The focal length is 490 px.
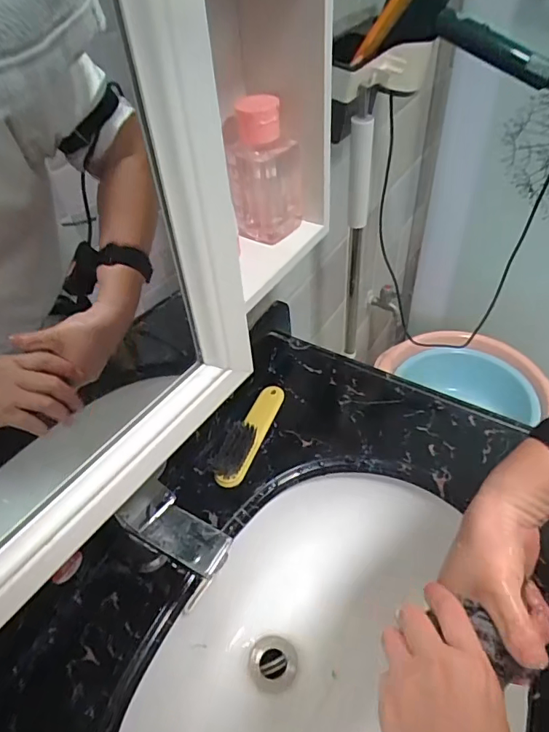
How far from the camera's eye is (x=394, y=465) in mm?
618

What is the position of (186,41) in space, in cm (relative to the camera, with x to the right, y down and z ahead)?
(-4.3, -16.0, 23.9)

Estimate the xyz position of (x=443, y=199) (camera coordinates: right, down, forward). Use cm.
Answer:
(39.9, -39.5, 114.8)

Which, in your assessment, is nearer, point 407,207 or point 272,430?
point 272,430

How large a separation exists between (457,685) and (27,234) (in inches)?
23.60

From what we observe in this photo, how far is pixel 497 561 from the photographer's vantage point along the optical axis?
13.61 inches

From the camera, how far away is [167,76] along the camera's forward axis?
0.786 feet

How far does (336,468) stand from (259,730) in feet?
0.99

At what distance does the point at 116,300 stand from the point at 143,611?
339 mm

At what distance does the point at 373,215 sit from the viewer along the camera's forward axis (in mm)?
929

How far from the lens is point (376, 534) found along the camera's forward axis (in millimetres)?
646

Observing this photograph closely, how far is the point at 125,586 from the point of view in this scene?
527mm

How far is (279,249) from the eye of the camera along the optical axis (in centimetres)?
53.6

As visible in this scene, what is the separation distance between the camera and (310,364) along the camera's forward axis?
73.2 cm

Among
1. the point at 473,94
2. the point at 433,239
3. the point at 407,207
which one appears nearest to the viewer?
the point at 473,94

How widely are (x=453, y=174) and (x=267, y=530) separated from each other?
86.5 centimetres

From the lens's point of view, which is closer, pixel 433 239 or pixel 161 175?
pixel 161 175

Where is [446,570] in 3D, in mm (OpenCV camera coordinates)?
(131, 155, 368)

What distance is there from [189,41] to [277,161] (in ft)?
0.88

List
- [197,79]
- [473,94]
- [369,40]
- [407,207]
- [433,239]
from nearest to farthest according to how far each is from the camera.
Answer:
[197,79], [369,40], [473,94], [407,207], [433,239]

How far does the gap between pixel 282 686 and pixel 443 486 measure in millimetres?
309

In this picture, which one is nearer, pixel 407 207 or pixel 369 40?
pixel 369 40

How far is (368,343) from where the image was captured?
3.901 feet
